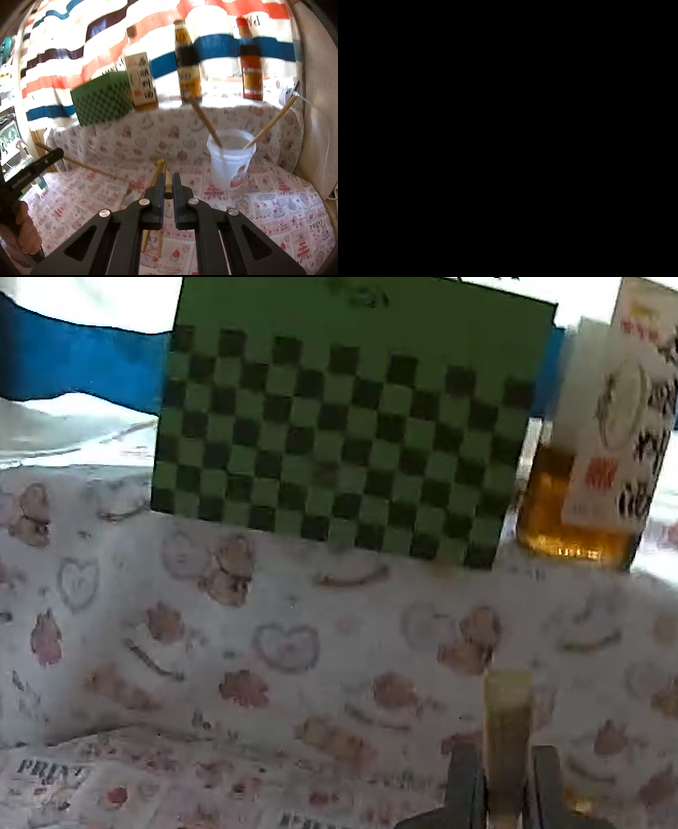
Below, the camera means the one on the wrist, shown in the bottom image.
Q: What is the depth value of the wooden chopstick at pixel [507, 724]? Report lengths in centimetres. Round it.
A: 10
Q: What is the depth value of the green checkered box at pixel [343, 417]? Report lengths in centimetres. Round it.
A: 28
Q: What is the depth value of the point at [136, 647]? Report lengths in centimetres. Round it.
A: 35
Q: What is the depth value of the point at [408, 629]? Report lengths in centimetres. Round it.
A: 32
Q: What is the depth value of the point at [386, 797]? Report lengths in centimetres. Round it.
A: 34
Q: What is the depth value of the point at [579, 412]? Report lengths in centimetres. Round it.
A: 30
